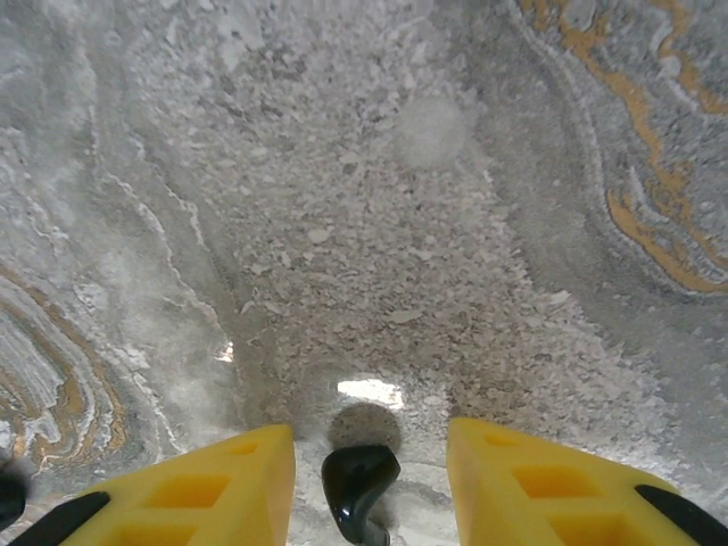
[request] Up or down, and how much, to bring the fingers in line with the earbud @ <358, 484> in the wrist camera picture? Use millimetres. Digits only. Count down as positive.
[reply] +6
